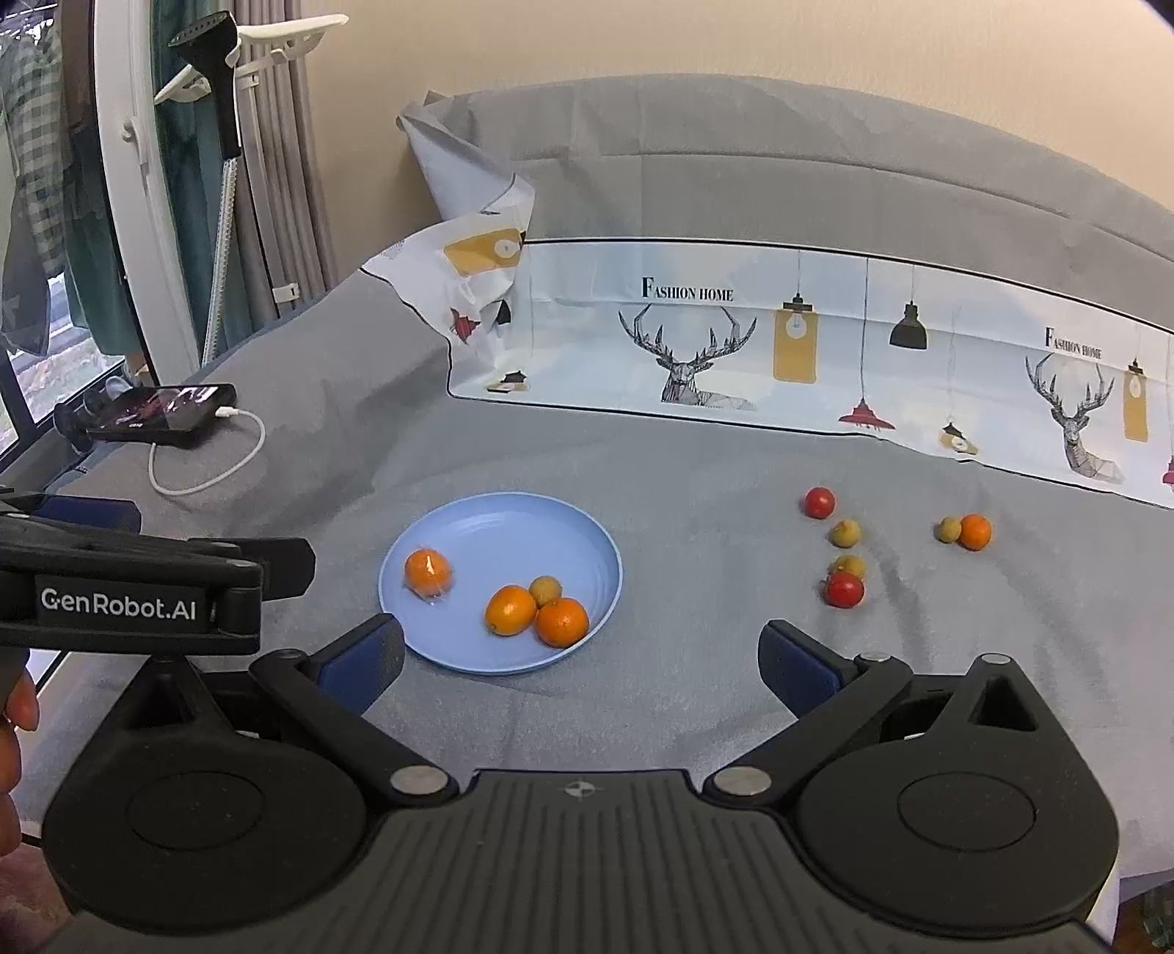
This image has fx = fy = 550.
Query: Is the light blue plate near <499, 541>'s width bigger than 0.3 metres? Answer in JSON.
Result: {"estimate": false}
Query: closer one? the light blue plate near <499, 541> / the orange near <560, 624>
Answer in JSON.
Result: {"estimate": "orange"}
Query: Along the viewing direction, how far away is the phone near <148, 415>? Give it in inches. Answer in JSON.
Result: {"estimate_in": 14.3}
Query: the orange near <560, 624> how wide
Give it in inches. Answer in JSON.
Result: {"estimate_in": 1.5}
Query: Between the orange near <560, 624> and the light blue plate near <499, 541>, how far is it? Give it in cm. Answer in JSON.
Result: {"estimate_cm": 12.6}
